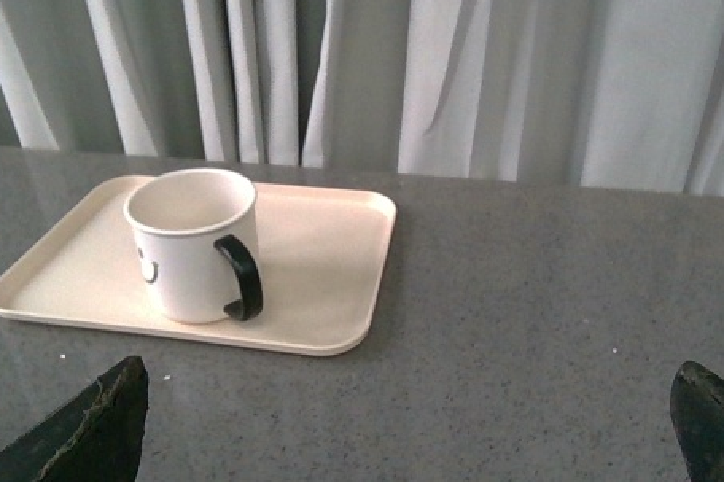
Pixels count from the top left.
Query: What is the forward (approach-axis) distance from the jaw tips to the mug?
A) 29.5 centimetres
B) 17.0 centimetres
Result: A
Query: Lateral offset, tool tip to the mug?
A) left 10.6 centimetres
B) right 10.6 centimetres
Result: A
